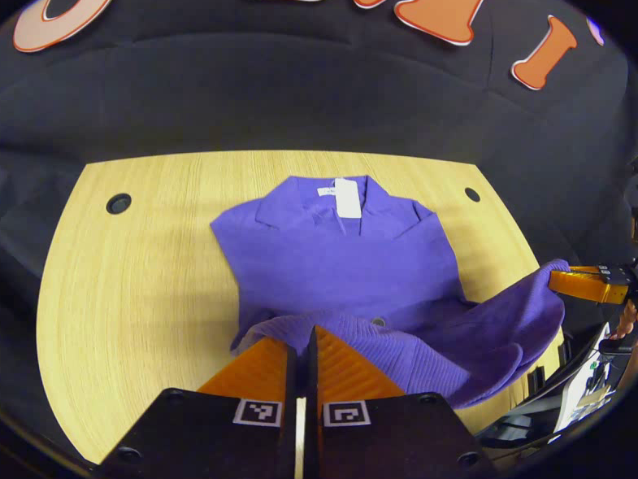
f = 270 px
Query: Depth of the spot at pixel (x=416, y=232) from the viewer, in cm?
Result: 51.9cm
Query: Depth of the spot at pixel (x=202, y=116) from the viewer, in cm?
Result: 41.8cm
Query: Depth of the spot at pixel (x=327, y=227) from the viewer, in cm?
Result: 48.2cm
